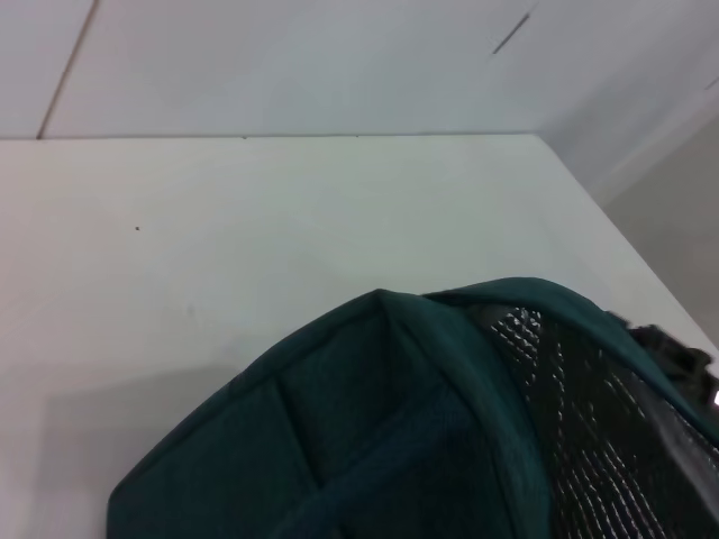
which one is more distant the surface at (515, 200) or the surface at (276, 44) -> the surface at (515, 200)
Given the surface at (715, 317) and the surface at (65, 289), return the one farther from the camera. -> the surface at (715, 317)
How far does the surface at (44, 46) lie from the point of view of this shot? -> 13.1 inches
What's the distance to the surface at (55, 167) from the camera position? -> 15.1 inches
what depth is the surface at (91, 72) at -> 14.4 inches
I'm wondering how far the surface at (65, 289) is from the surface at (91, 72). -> 4.6 inches
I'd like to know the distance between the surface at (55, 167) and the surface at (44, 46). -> 2.9 inches
